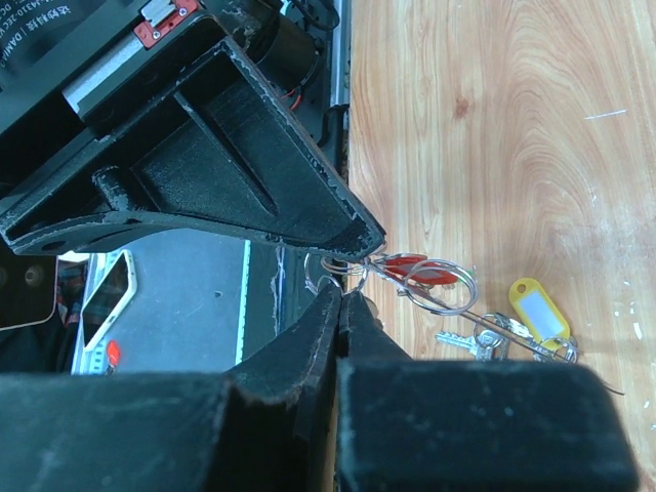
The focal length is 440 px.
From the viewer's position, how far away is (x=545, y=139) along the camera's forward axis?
0.283 m

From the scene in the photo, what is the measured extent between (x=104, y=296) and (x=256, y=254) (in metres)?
0.381

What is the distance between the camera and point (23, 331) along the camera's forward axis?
0.953m

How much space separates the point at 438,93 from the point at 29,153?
29.4 cm

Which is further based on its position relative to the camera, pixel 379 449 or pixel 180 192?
pixel 180 192

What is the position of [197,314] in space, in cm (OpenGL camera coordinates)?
(-15.3, -8.0, -53.1)

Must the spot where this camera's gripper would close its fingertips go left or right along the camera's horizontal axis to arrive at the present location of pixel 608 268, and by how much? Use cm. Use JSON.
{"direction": "right", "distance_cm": 15.8}

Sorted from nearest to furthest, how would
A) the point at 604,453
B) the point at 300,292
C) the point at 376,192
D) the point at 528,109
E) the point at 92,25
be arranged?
the point at 604,453 < the point at 92,25 < the point at 528,109 < the point at 376,192 < the point at 300,292

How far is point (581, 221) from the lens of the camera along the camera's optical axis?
0.258m

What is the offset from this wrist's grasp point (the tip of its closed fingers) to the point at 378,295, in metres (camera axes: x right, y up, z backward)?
(0.036, -0.023, -0.206)

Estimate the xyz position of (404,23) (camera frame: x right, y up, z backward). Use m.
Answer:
(0.070, 0.204, -0.396)

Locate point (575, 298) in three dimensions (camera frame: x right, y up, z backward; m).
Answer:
(0.148, -0.032, -0.252)

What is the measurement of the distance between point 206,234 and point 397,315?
0.301 meters

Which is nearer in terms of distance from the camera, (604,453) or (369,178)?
(604,453)

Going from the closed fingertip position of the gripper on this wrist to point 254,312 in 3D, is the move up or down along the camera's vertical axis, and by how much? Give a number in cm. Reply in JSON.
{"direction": "down", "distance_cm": 5.0}

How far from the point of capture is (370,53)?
0.419m

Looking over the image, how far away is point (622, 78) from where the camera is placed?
0.842 ft

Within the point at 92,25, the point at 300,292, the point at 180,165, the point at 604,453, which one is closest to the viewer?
the point at 604,453

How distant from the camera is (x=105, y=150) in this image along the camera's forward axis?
0.469 feet

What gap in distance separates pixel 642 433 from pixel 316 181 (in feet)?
0.716

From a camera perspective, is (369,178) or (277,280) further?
(277,280)

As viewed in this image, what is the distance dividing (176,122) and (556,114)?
0.246m

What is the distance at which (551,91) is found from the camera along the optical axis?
11.29 inches

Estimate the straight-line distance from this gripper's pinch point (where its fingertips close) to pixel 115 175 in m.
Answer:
0.085

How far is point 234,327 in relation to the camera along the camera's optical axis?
1.556 ft

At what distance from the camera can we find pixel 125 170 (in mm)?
154

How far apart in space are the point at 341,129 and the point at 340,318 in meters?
0.343
